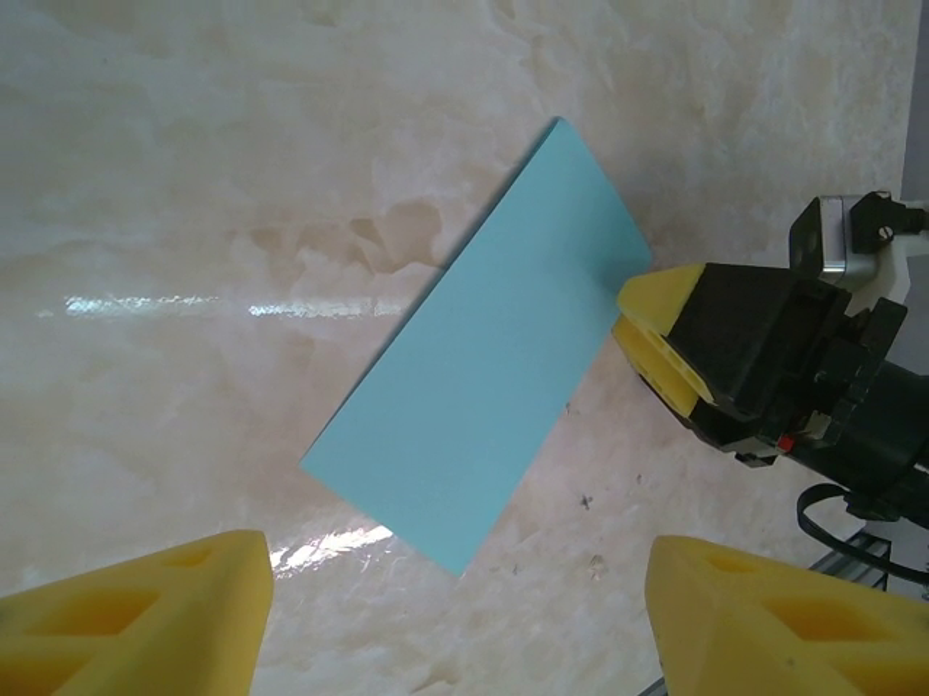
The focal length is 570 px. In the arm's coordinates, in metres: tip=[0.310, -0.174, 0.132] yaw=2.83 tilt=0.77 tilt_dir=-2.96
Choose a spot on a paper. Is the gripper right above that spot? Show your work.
Paper: at (430, 445)
Going straight down, the gripper lands at: (219, 424)
Offset right in the image ≈ 0.083 m
Offset up in the image ≈ -0.020 m
Image right, in the arm's axes = (cos(yaw), sin(yaw)) = (cos(2.83), sin(2.83)) = (-0.952, 0.307)
Image up, in the arm's axes = (-sin(yaw), cos(yaw)) = (-0.307, -0.952)
Move = offset right * image right + offset up * image up = 0.083 * (-0.952, 0.307) + (-0.020) * (-0.307, -0.952) = (-0.073, 0.045) m
New position = tip + move = (0.310, -0.174) + (-0.073, 0.045) = (0.237, -0.129) m
Length of the move = sqrt((-0.073)^2 + 0.045^2) = 0.086 m
Lined up (within 0.02 m)? 0.086 >= 0.02, so no
